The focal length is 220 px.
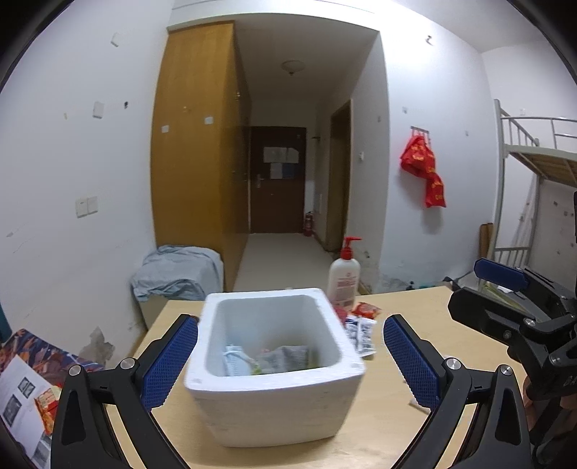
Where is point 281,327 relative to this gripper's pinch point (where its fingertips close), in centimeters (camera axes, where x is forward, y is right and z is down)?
(20.6, -1.3, 8.5)

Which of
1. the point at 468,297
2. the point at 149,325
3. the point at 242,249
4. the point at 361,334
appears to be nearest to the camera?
the point at 468,297

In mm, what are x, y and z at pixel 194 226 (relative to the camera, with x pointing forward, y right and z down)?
(1611, -743, -197)

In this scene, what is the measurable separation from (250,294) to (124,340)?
131.0cm

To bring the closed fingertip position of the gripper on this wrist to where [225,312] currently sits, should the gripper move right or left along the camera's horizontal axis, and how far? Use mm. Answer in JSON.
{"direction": "left", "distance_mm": 95}

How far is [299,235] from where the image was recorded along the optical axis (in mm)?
4178

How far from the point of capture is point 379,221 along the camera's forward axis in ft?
5.75

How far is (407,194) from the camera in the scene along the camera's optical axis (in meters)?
1.59

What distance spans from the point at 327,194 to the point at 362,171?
3.801ft

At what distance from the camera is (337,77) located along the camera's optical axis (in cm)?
227.9

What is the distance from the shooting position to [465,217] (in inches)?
67.36

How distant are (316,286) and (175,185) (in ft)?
5.43

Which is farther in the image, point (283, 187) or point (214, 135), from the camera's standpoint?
point (283, 187)

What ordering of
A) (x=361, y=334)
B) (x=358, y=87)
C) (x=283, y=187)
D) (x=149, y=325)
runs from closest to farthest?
(x=361, y=334)
(x=149, y=325)
(x=358, y=87)
(x=283, y=187)

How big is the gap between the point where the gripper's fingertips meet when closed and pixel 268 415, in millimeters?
146

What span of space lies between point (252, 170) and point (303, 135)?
1.18 meters

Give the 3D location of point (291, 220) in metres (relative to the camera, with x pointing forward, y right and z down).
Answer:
(4.276, 0.042, -0.600)

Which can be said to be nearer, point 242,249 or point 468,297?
point 468,297

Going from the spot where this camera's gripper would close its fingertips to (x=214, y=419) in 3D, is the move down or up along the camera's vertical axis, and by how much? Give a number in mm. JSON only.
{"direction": "down", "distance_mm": 146}

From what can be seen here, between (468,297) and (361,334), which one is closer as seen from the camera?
(468,297)

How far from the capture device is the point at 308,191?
13.527 ft

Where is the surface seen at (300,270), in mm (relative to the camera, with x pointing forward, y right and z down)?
(2709, 132, 228)

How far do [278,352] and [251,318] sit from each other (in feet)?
0.22

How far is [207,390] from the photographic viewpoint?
0.16 meters

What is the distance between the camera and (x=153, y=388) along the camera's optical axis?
0.200 ft

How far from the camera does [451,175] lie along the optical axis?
5.117 feet

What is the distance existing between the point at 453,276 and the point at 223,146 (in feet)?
8.39
